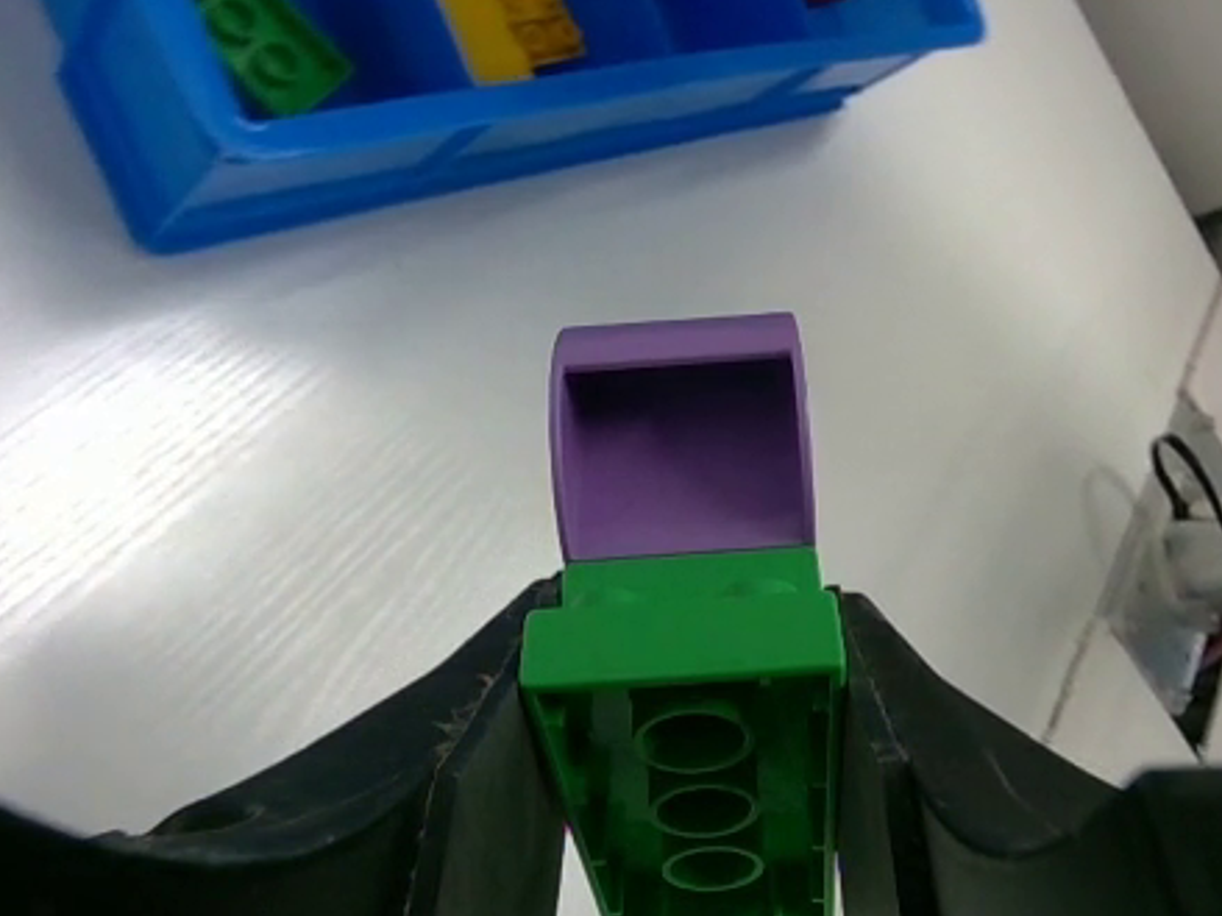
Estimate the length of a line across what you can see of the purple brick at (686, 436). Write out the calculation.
Physical span ≈ 3.3 cm
Opposite edges: (553, 445), (806, 429)
Span in the image = √((806 - 553)² + (445 - 429)²) = 254 px
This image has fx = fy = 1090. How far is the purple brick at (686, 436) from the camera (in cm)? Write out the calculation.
Depth = focal length · physical span / span in the image = 1090 · 3.3 / 254 = 14.2 cm
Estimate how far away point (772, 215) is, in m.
0.484
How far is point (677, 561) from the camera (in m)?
0.130
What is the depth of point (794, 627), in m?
0.113
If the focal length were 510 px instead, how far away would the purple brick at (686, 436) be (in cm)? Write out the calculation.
Depth = focal length · physical span / span in the image = 510 · 3.3 / 254 = 6.6 cm
